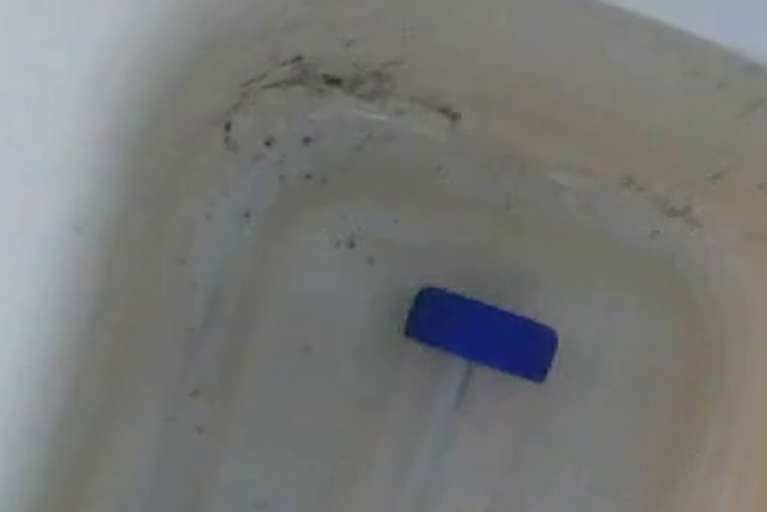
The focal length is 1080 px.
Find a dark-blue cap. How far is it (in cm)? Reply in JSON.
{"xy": [482, 335], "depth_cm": 25.1}
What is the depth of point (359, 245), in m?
0.251
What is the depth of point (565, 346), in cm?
26.1
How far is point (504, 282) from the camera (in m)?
0.257
